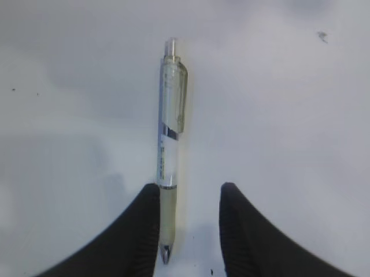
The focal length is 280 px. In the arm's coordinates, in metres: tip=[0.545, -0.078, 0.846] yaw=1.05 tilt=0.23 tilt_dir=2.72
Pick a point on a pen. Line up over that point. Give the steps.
Pen: at (169, 150)
Going straight down, the gripper lands at: (191, 161)
Offset right in the picture ≈ -0.014 m
Offset up in the picture ≈ 0.009 m
Picture right, in the arm's axes = (cos(yaw), sin(yaw)) = (cos(1.05), sin(1.05)) = (0.498, 0.867)
Picture up, in the arm's axes = (-sin(yaw), cos(yaw)) = (-0.867, 0.498)
Move = offset right × picture right + offset up × picture up = -0.014 × (0.498, 0.867) + 0.009 × (-0.867, 0.498) = (-0.015, -0.008) m
Target = tip + move = (0.545, -0.078) + (-0.015, -0.008) = (0.530, -0.086) m
Distance to move = √((-0.015)² + (-0.008)²) = 0.017 m
Lined up already (within 0.02 m)? 0.017 < 0.02, so yes
